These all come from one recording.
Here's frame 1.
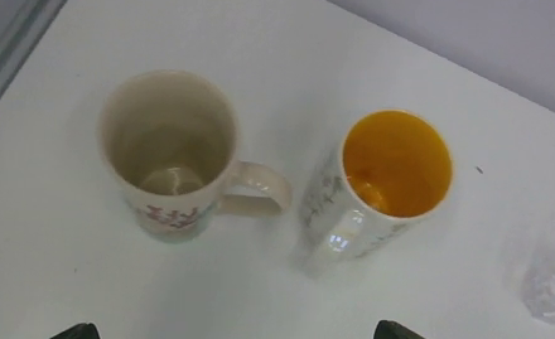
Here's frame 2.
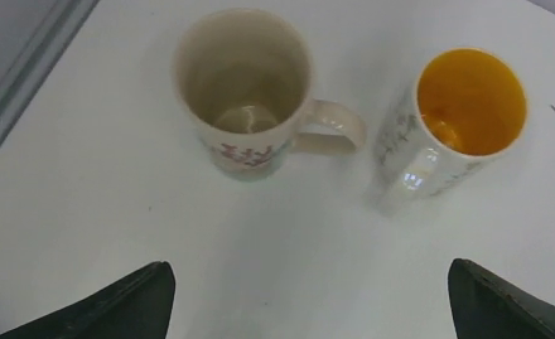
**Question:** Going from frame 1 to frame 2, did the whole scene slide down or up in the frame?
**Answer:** Up.

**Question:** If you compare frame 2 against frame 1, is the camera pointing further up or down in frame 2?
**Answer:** Down.

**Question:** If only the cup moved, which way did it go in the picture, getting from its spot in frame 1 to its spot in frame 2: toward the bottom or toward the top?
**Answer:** Toward the top.

